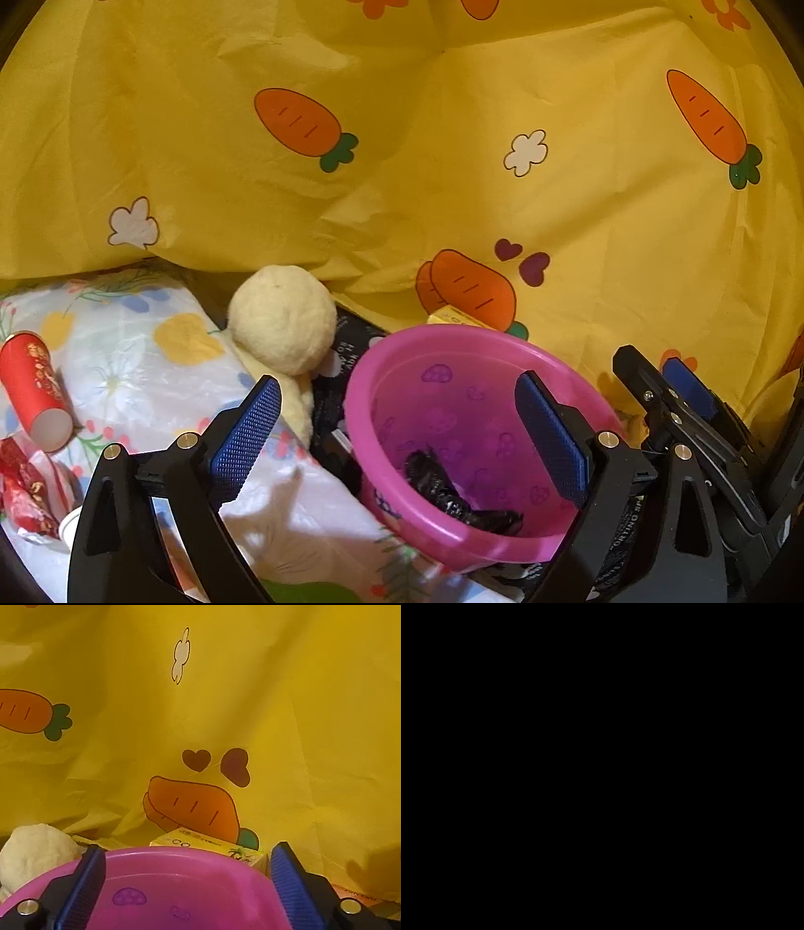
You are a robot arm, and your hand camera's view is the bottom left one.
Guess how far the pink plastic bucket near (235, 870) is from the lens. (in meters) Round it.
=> 0.25 meters
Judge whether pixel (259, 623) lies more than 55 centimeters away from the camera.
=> no
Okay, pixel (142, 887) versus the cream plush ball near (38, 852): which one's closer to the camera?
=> pixel (142, 887)
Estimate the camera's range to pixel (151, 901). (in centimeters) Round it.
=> 29 centimeters
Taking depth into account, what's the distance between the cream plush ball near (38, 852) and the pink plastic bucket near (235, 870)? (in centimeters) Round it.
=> 29 centimeters
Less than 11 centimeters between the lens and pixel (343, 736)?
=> no
